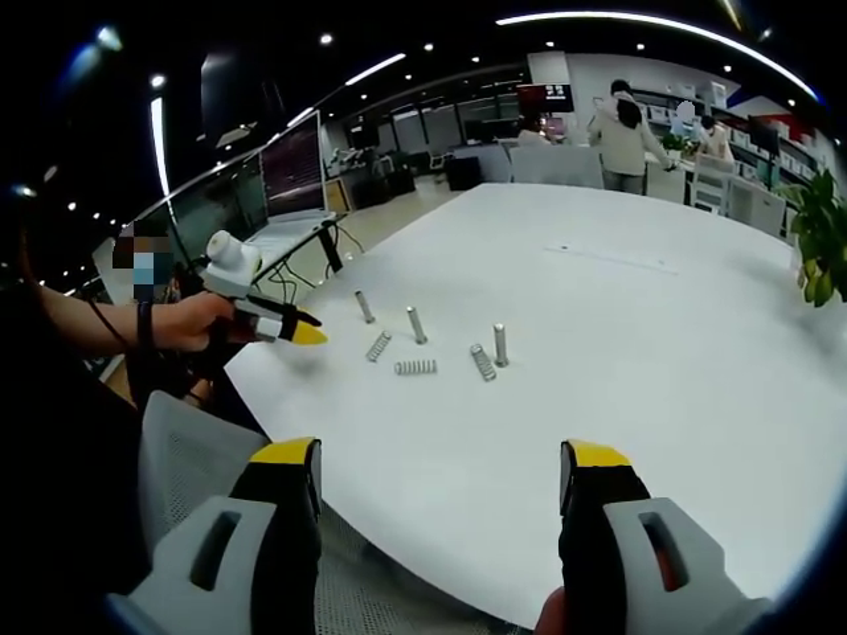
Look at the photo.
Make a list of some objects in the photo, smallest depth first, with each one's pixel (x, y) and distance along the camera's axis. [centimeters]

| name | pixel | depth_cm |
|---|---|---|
| metal pin | [499, 335] | 29.9 |
| metal spring | [479, 356] | 34.4 |
| metal spring | [420, 367] | 35.5 |
| metal spring | [381, 341] | 41.2 |
| computer monitor | [293, 173] | 54.1 |
| white chair | [579, 166] | 103.0 |
| computer monitor | [364, 136] | 452.5 |

